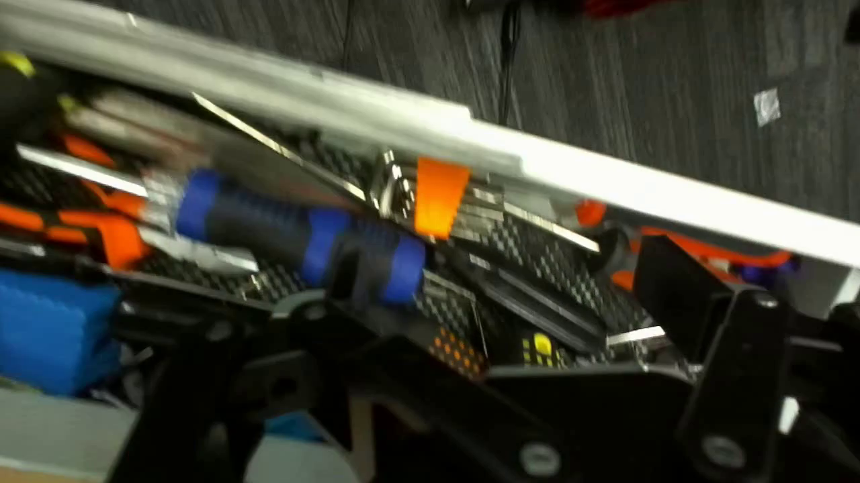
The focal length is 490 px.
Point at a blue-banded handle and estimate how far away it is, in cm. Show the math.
Pixel: (312, 239)
Edges: (181, 203), (421, 276)
Size in the image = √((421 - 181)² + (276 - 203)²) = 251 px
True size ≈ 12.0 cm
Depth = focal length · true size / size in the image = 490 · 12.0 / 251 = 23.4 cm
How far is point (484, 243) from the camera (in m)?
0.275
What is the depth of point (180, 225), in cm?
23.7
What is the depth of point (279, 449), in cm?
22.4
